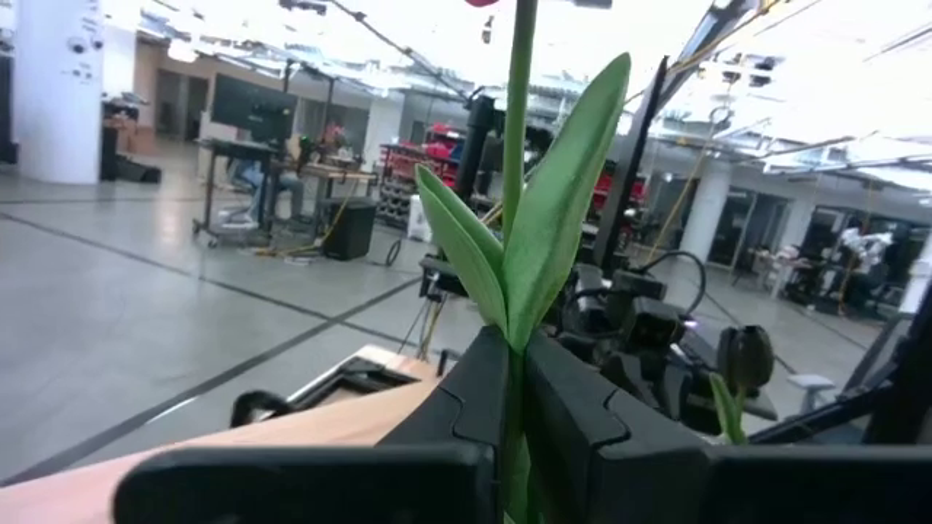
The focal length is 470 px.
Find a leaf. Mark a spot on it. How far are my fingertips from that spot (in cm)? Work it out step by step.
Where the fingertips would meet: pixel (513, 349), depth ≈ 11.0 cm
Leaf: pixel (542, 246), depth ≈ 10.7 cm
Ahead = object depth - fingertip depth = 10.7 - 11.0 = -0.3 cm
Right of the fingertips ≈ 0.6 cm
Down from the fingertips ≈ -2.4 cm
Straight-line distance = √(ahead² + right² + down²) = √((-0.3)² + 0.6² + (-2.4)²) = 2.5 cm
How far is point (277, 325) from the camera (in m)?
3.064
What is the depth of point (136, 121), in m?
5.134
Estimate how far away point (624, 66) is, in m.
0.117
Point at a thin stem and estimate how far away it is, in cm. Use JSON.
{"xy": [513, 189], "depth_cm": 11.7}
